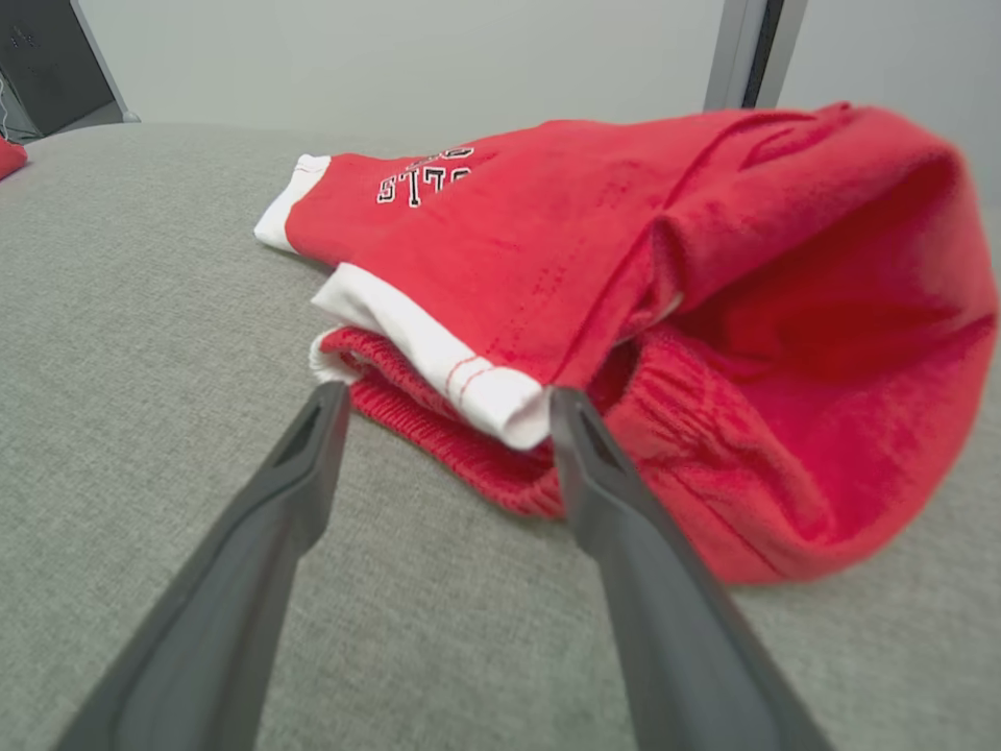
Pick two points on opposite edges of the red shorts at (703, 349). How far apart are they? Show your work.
Physical size ≈ 16.2 cm
Edge pixels: (314, 374), (997, 331)
Apparent size = √((997 - 314)² + (374 - 331)²) = 684 px
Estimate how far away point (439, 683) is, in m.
0.101
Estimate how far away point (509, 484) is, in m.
0.116
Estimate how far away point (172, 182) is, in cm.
31.7
